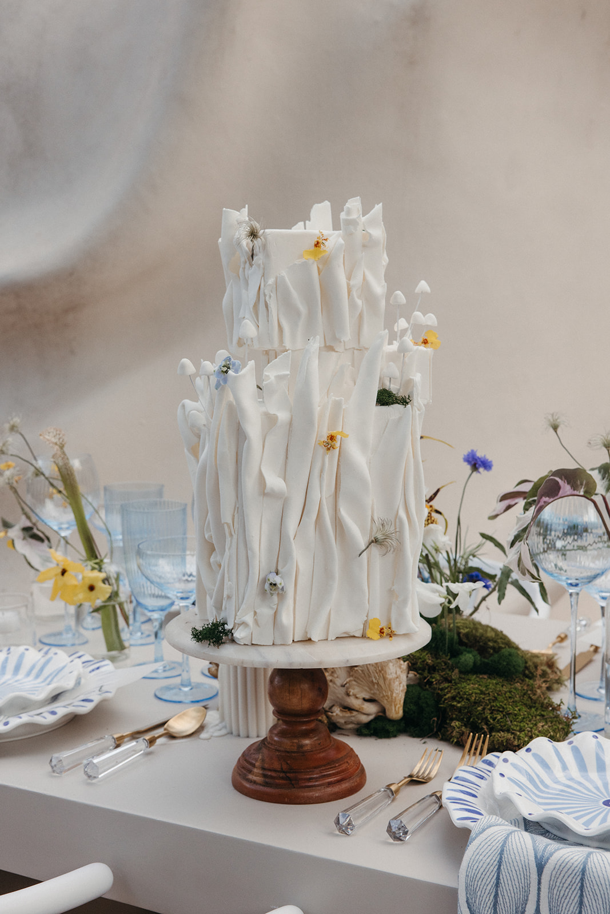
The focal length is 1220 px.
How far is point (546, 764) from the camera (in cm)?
115.7
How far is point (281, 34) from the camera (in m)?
2.212
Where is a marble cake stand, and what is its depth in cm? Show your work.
Position in the image: (297, 712)
Edge pixels: (280, 644), (319, 802)
Apparent size = √((319 - 280)² + (802 - 644)²) = 163 px
True size ≈ 15.8 cm
Depth = focal length × true size / apparent size = 1220 × 15.8 / 163 = 118.3 cm
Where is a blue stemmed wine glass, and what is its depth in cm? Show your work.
Position in the image: (63, 522)
Edge pixels: (63, 646), (72, 458)
Apparent size = √((72 - 63)² + (646 - 458)²) = 188 px
True size ≈ 26.5 cm
Depth = focal length × true size / apparent size = 1220 × 26.5 / 188 = 172.0 cm
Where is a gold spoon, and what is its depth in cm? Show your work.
Position in the image: (144, 743)
Edge pixels: (85, 773), (207, 710)
Apparent size = √((207 - 85)² + (773 - 710)²) = 137 px
True size ≈ 14.2 cm
Depth = focal length × true size / apparent size = 1220 × 14.2 / 137 = 126.5 cm
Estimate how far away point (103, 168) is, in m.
2.137
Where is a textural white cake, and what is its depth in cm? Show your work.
Position in the image: (306, 436)
Edge pixels: (306, 637), (317, 205)
Apparent size = √((317 - 306)² + (637 - 205)²) = 432 px
True size ≈ 41.1 cm
Depth = focal length × true size / apparent size = 1220 × 41.1 / 432 = 116.1 cm
